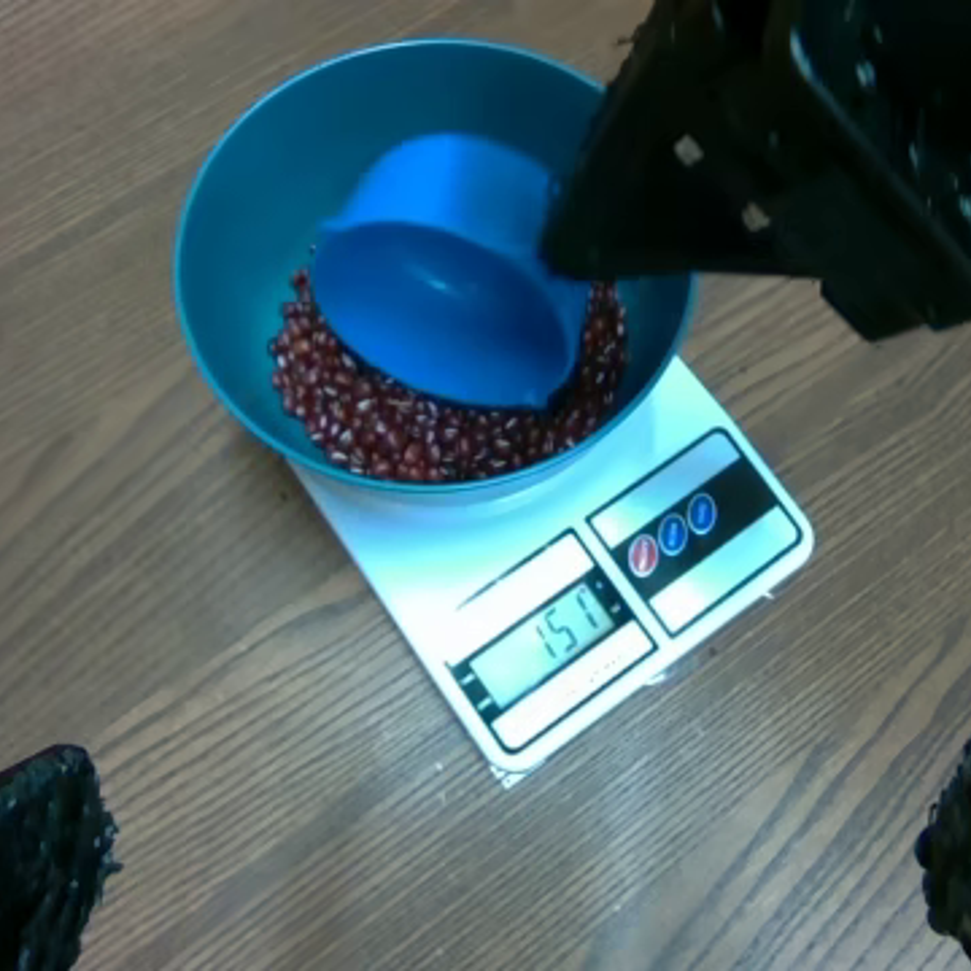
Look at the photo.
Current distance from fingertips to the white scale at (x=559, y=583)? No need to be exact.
About 232 mm.
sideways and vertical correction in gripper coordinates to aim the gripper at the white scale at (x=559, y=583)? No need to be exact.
Right: 9 mm and down: 104 mm.
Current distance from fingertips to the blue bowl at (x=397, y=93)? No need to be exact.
About 290 mm.
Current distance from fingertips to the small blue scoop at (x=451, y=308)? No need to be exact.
About 208 mm.
